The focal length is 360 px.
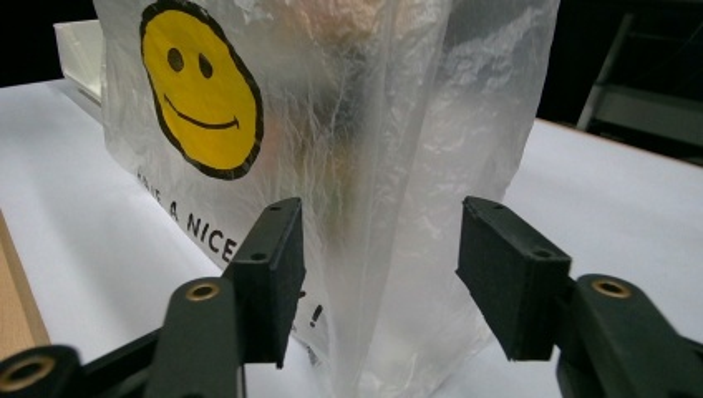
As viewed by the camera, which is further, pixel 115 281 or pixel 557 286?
pixel 115 281

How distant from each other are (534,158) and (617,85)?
1465mm

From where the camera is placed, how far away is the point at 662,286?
243 millimetres

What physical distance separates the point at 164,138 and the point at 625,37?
67.43 inches

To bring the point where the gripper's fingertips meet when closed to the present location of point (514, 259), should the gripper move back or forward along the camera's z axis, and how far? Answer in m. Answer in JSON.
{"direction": "back", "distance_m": 0.038}

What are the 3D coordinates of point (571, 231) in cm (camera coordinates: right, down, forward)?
(17.6, 2.6, 28.6)

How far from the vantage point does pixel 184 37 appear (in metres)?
0.164

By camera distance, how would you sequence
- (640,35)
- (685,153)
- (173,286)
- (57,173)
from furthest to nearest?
(685,153)
(640,35)
(57,173)
(173,286)

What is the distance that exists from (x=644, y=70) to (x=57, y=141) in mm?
1980

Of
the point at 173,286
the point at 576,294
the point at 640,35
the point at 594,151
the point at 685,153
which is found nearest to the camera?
the point at 576,294

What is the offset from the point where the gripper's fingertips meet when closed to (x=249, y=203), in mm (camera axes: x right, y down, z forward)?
(-57, -4, 61)

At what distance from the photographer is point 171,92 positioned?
18.4cm

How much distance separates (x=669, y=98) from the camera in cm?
137.7

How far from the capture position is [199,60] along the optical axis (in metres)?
0.163

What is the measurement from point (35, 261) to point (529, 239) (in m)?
0.311

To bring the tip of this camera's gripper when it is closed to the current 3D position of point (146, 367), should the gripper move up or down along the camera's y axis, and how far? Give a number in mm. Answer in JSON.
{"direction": "down", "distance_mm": 23}

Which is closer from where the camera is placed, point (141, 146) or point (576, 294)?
point (576, 294)

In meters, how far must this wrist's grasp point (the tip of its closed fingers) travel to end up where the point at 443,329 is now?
0.120

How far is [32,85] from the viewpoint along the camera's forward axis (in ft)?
1.714

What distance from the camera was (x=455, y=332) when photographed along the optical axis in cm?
20.2

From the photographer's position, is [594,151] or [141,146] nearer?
[141,146]

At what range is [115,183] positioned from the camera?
32.8cm

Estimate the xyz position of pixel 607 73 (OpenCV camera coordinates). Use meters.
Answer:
(1.025, -0.499, 1.427)

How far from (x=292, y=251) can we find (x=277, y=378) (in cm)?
12.8

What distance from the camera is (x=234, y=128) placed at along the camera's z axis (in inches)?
6.43

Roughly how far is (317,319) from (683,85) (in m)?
1.970

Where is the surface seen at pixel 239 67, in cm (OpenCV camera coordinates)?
(-4.6, -5.4, 14.8)
